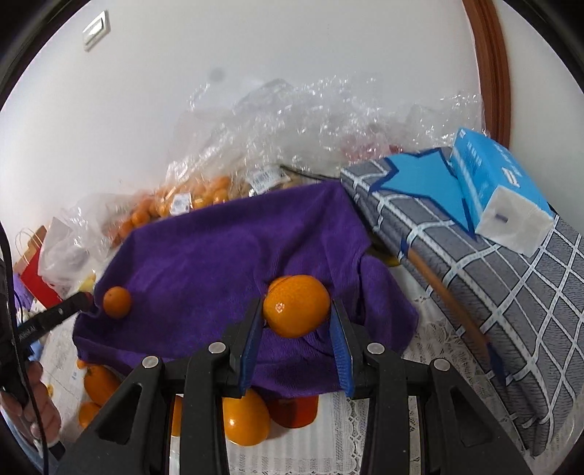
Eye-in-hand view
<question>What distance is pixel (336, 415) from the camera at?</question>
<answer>11.3 centimeters</answer>
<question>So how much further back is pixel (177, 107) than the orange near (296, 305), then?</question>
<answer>21.9 centimeters</answer>
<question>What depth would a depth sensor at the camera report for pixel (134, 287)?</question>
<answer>24.2 centimeters</answer>
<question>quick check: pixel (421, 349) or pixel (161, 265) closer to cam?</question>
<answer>pixel (421, 349)</answer>
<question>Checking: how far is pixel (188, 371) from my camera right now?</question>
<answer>6.0 centimeters</answer>
